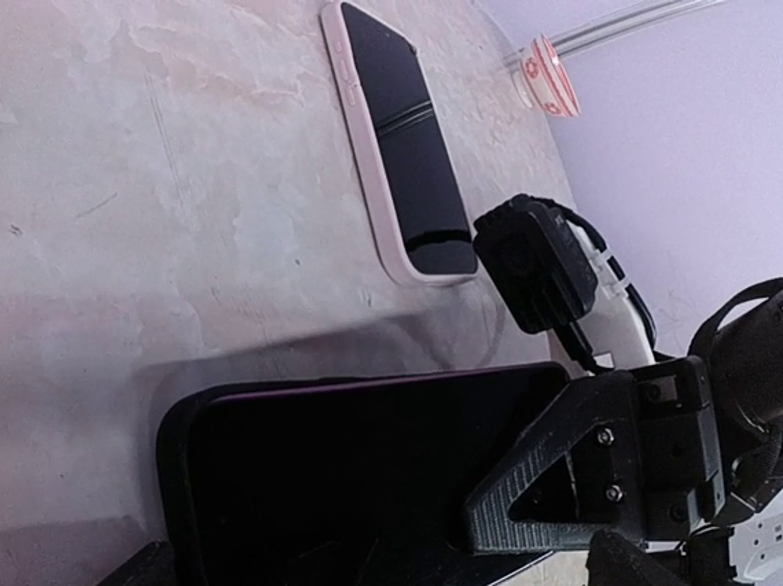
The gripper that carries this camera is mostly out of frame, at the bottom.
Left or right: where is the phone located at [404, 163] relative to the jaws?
Right for the phone located at [404, 163].
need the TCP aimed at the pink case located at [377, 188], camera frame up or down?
Shift up, then it points at the pink case.
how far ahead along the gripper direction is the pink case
About 0.137 meters along the axis.
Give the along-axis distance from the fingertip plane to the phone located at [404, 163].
0.157 meters in the pointing direction.
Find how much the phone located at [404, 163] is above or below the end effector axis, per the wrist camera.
About 0.062 meters up.
